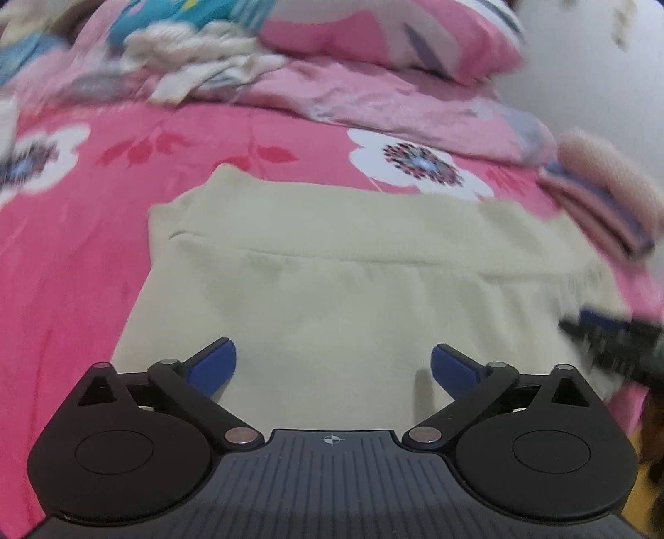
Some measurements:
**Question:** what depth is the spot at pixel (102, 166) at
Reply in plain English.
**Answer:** The spot at pixel (102, 166) appears at a camera distance of 27.1 centimeters.

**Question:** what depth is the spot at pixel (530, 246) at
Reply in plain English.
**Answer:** The spot at pixel (530, 246) appears at a camera distance of 24.6 centimeters.

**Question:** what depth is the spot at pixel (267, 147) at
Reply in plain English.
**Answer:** The spot at pixel (267, 147) appears at a camera distance of 36.9 centimeters.

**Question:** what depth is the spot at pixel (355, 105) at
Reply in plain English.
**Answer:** The spot at pixel (355, 105) appears at a camera distance of 47.6 centimeters.

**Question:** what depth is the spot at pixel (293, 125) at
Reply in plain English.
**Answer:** The spot at pixel (293, 125) appears at a camera distance of 43.5 centimeters.

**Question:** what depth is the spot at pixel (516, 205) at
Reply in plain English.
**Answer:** The spot at pixel (516, 205) appears at a camera distance of 26.9 centimeters.

